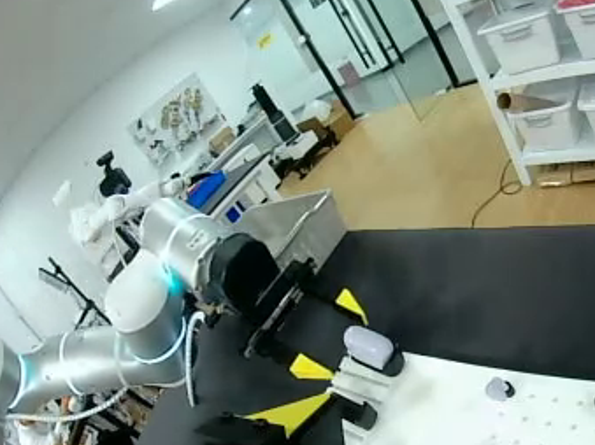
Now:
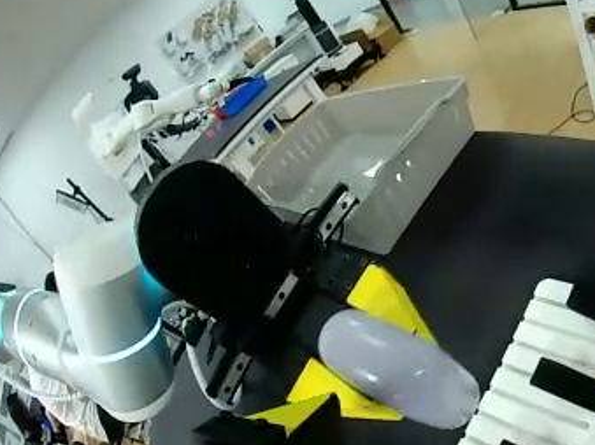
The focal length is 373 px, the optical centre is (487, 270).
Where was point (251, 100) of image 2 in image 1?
[214, 191]
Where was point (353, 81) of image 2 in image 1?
[311, 168]
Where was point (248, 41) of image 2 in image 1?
[212, 130]
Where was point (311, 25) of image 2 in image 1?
[269, 114]
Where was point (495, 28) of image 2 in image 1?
[439, 108]
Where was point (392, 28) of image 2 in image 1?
[345, 115]
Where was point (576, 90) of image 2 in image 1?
[506, 162]
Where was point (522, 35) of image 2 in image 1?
[462, 113]
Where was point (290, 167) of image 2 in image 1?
hidden
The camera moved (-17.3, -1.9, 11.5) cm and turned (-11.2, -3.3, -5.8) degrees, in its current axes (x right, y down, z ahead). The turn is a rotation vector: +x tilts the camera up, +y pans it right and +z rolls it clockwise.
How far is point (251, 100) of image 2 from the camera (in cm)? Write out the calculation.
Match in image 1: (214, 191)
Lens distortion: too large to triangulate
Depth by eye ≈ 142.4 cm
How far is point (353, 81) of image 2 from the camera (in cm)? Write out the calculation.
Match in image 1: (311, 168)
Lens distortion: too large to triangulate
Depth by eye ≈ 324.8 cm
